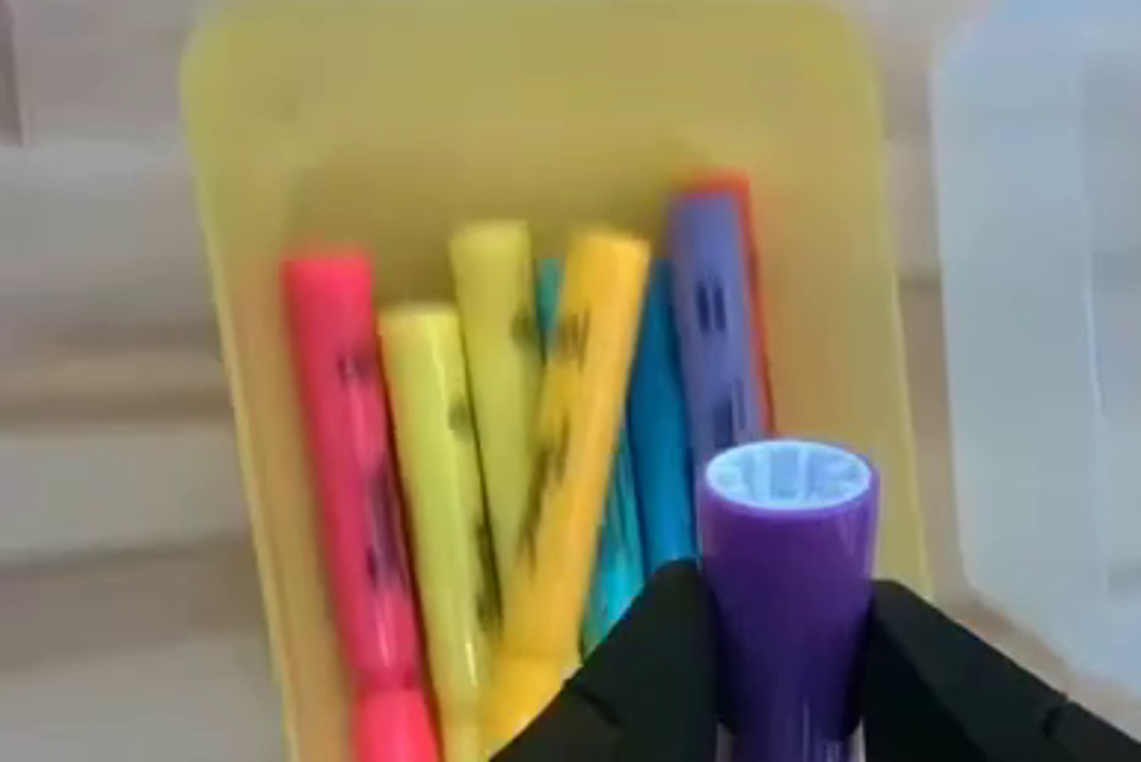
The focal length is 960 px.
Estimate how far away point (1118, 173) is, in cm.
29.2
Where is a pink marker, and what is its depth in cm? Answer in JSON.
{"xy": [324, 277], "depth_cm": 20.4}
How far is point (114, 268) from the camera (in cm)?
20.5
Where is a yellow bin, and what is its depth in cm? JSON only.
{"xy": [401, 111], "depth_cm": 22.0}
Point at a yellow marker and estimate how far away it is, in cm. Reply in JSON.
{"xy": [606, 265], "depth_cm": 20.7}
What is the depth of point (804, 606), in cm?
9.1
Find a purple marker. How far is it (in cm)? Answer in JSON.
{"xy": [792, 490], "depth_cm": 9.2}
